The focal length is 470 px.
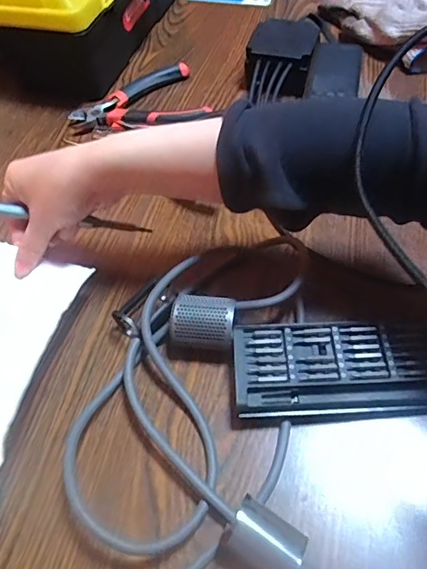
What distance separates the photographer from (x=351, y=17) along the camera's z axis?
552 mm

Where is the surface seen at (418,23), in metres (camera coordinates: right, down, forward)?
(0.229, -0.292, 0.494)

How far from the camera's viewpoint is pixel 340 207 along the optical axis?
309mm

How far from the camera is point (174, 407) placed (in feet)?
1.140

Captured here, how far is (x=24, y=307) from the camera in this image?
1.197ft

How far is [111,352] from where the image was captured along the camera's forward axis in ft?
1.231

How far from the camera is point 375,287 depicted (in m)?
0.368

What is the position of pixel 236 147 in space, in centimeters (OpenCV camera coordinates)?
(1.4, -8.5, 28.6)

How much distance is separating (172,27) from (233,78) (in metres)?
0.158

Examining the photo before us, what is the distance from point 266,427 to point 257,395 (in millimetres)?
23

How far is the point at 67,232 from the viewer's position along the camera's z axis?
375mm

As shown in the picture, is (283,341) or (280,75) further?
(280,75)

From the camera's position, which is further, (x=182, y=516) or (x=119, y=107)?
(x=119, y=107)

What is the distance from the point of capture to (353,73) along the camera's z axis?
1.508ft

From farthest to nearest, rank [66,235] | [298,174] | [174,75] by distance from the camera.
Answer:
[174,75], [66,235], [298,174]

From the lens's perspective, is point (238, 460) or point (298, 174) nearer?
point (298, 174)

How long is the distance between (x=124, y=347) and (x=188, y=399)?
70mm

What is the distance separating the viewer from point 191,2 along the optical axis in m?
0.668

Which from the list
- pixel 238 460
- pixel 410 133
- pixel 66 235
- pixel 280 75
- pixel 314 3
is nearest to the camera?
pixel 410 133

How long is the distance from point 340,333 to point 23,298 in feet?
0.780

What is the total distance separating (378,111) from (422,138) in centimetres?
3.2

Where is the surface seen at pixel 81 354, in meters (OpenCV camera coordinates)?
(-0.100, 0.053, 0.379)
